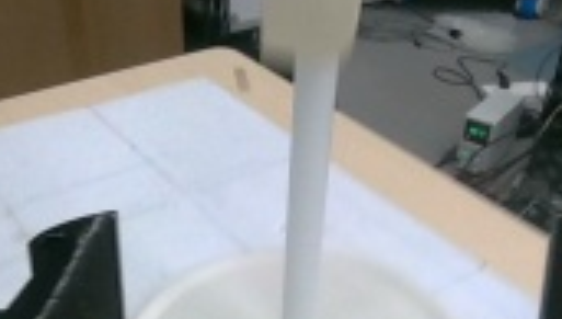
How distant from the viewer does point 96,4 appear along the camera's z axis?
2071 millimetres

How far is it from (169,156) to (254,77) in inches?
8.68

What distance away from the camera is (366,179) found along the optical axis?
2.121 ft

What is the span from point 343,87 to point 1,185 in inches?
74.10

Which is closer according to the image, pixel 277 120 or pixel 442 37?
pixel 277 120

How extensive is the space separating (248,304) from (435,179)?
263 millimetres

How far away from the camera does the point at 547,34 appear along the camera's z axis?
9.283 ft

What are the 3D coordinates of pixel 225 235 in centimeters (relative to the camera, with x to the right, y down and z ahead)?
(-4.2, 5.8, 53.6)

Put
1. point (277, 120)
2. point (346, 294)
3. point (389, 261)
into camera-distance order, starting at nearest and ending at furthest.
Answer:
point (346, 294)
point (389, 261)
point (277, 120)

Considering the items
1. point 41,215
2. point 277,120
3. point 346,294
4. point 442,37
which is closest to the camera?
point 346,294

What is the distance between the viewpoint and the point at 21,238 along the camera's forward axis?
1.716 ft

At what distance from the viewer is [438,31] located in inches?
111.52

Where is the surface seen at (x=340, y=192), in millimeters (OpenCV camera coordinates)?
(48, 28, 590)

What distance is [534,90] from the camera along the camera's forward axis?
2.325 m

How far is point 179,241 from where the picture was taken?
526 mm

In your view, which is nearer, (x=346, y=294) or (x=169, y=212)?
(x=346, y=294)

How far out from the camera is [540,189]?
5.916 feet

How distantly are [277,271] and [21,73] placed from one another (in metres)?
1.734

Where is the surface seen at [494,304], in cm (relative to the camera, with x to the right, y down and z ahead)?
(14.3, 9.7, 47.5)

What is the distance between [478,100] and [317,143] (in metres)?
2.093

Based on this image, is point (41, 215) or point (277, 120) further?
point (277, 120)

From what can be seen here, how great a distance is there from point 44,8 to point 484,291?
1758mm

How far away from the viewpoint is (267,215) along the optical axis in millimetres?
557
